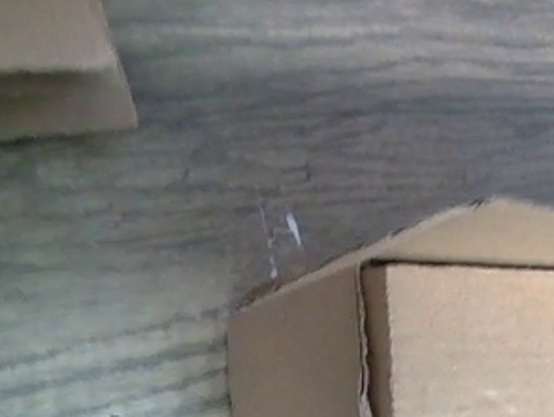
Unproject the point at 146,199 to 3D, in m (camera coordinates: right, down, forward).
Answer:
(-0.042, -0.003, 0.251)

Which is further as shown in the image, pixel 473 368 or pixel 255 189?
pixel 255 189

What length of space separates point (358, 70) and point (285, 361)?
0.135 metres

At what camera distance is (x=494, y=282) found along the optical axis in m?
0.175

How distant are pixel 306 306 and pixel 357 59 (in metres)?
0.134

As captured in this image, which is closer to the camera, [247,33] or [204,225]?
[204,225]

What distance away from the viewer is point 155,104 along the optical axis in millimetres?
260

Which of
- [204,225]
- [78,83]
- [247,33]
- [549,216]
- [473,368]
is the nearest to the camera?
[549,216]

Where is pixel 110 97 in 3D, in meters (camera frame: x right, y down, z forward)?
(-0.051, -0.035, 0.238)

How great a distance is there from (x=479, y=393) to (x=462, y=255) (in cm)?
3.2

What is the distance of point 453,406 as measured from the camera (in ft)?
0.537

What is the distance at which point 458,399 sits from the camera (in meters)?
0.164

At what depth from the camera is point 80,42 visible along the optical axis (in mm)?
211

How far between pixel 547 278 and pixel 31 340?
0.150 meters

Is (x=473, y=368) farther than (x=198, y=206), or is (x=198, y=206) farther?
(x=198, y=206)

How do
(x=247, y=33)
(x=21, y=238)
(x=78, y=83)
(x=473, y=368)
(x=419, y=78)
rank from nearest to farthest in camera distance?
(x=473, y=368) → (x=78, y=83) → (x=21, y=238) → (x=247, y=33) → (x=419, y=78)

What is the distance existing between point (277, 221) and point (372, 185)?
42 millimetres

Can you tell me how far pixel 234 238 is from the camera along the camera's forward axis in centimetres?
25.9

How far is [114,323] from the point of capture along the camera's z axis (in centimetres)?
23.9

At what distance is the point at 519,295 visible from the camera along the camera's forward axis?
17.7 centimetres

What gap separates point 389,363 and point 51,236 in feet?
0.404

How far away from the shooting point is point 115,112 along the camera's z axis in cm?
23.8

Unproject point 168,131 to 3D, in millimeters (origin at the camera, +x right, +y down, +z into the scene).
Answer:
(-36, -26, 259)
